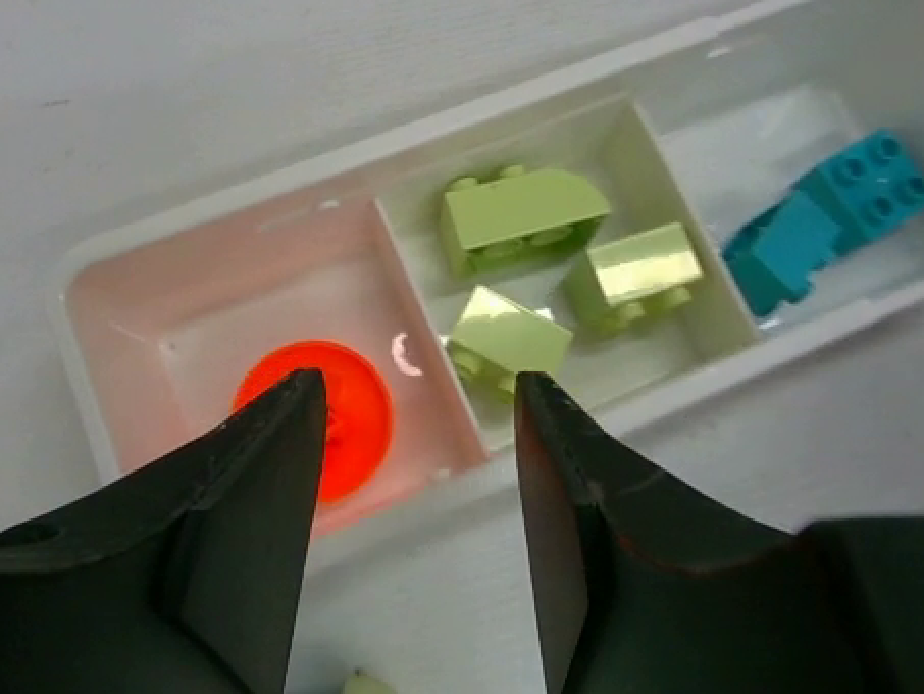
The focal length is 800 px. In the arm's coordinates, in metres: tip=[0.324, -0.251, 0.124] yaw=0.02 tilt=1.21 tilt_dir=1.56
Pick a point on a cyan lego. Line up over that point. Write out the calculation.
Cyan lego: at (871, 188)
Where the gripper would land: (418, 459)
Gap right in the picture ≈ 0.153 m
Gap up in the picture ≈ 0.089 m
Picture right, in the arm's axes = (cos(yaw), sin(yaw)) = (cos(0.02), sin(0.02)) = (1.000, 0.020)
Picture up, in the arm's axes = (-sin(yaw), cos(yaw)) = (-0.020, 1.000)
Move = gap right × picture right + gap up × picture up = 0.153 × (1.000, 0.020) + 0.089 × (-0.020, 1.000) = (0.151, 0.092) m
New position = tip + move = (0.324, -0.251) + (0.151, 0.092) = (0.475, -0.159) m
Distance to move = √(0.151² + 0.092²) = 0.177 m
Lined up already (within 0.02 m)? 0.177 ≥ 0.02, so no
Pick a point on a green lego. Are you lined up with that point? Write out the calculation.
Green lego: at (504, 219)
Where the gripper would land: (418, 459)
Gap right in the picture ≈ 0.024 m
Gap up in the picture ≈ 0.067 m
Picture right, in the arm's axes = (cos(yaw), sin(yaw)) = (cos(0.02), sin(0.02)) = (1.000, 0.020)
Picture up, in the arm's axes = (-sin(yaw), cos(yaw)) = (-0.020, 1.000)
Move = gap right × picture right + gap up × picture up = 0.024 × (1.000, 0.020) + 0.067 × (-0.020, 1.000) = (0.023, 0.067) m
New position = tip + move = (0.324, -0.251) + (0.023, 0.067) = (0.347, -0.184) m
Distance to move = √(0.023² + 0.067²) = 0.071 m
Lined up (within 0.02 m)? 0.071 ≥ 0.02, so no
